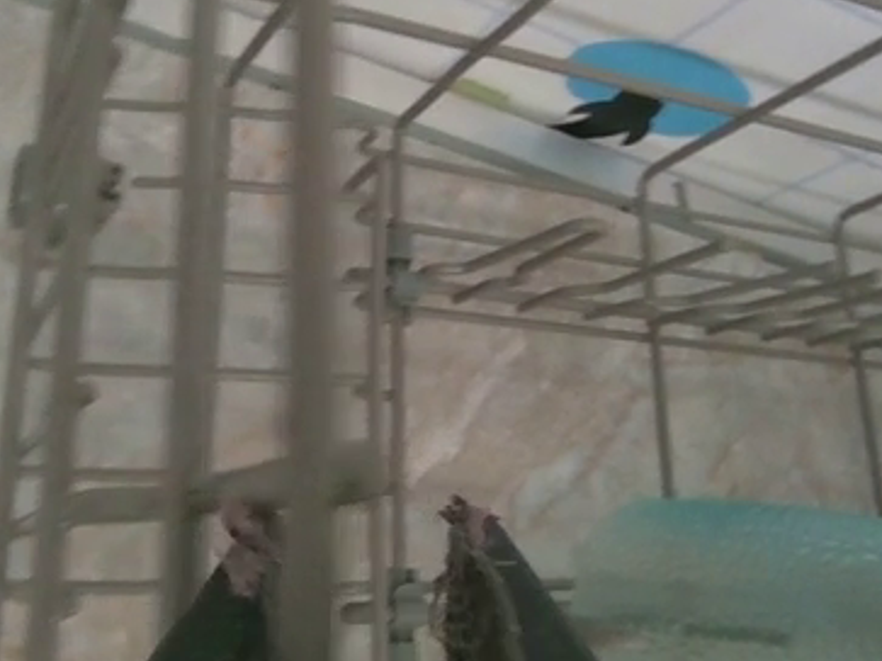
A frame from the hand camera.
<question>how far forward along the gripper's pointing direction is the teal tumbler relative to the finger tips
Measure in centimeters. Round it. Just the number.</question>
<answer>9</answer>
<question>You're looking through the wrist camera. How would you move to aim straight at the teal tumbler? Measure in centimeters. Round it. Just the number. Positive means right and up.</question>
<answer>(10, -12)</answer>
